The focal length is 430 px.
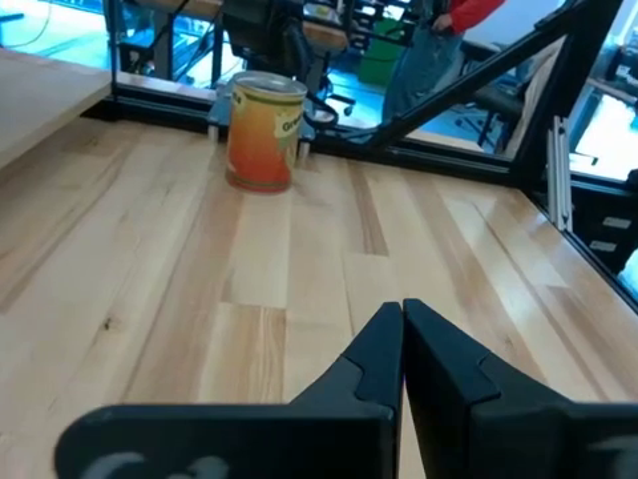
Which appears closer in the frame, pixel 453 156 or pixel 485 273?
pixel 485 273

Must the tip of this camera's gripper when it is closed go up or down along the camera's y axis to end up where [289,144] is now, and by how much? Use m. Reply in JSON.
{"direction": "up", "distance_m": 0.110}

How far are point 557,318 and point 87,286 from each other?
1.149ft

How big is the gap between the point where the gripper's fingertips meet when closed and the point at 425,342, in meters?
0.028

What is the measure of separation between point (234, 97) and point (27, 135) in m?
0.159

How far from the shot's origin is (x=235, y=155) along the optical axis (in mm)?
415

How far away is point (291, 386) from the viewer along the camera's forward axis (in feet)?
0.797

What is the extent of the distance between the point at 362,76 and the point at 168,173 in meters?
3.350

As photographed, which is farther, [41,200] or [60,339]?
[41,200]

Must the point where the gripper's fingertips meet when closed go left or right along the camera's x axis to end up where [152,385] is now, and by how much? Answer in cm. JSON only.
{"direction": "left", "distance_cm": 10.6}

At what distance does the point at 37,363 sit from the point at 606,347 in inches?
15.01

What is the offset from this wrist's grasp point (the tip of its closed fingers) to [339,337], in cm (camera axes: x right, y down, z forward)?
(-0.7, 4.4, 17.4)

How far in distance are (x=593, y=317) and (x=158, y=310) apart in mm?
346

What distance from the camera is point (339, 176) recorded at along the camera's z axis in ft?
1.641

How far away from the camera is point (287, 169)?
43.0 centimetres

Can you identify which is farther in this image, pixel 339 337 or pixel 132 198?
pixel 132 198

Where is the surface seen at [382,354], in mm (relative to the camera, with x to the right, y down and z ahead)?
(11, 20, 73)

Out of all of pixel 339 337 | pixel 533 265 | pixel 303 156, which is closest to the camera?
pixel 339 337

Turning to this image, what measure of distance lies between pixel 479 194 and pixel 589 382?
0.298 metres

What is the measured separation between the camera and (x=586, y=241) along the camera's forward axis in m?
0.619

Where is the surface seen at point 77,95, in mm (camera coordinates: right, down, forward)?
(-228, -137, 431)

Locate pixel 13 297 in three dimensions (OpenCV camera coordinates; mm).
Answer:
(-176, 34, 265)

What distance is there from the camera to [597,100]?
354.5cm

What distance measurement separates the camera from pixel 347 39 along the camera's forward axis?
1658 mm

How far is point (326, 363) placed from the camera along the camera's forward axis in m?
0.261

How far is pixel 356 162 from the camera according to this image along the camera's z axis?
54.7cm

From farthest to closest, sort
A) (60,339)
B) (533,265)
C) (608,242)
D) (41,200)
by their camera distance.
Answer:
(608,242)
(533,265)
(41,200)
(60,339)
